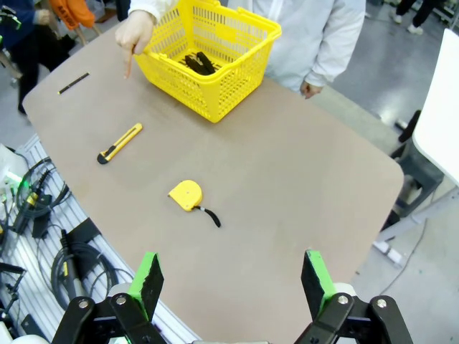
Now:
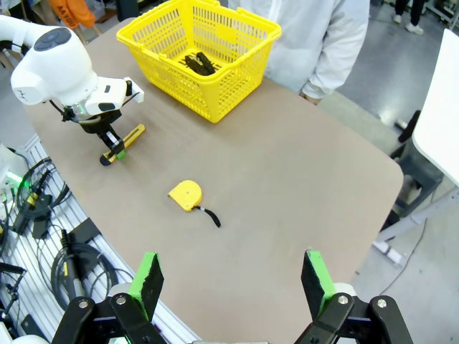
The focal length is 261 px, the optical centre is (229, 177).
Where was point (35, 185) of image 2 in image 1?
[35, 185]
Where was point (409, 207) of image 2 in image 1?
[409, 207]
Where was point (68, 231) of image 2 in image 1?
[68, 231]
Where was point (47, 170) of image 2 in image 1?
[47, 170]
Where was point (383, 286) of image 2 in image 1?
[383, 286]
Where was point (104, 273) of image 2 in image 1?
[104, 273]
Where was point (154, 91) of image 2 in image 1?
[154, 91]
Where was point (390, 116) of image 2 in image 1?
[390, 116]
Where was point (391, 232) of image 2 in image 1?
[391, 232]
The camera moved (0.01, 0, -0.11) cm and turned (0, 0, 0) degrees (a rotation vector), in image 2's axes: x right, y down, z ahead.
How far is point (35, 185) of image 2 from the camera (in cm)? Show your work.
Match in image 1: (35, 185)
Lens distortion: too large to triangulate
Depth by eye ≈ 73.3 cm
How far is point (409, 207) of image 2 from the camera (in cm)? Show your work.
Match in image 1: (409, 207)
Lens distortion: too large to triangulate
Depth by eye ≈ 131.7 cm
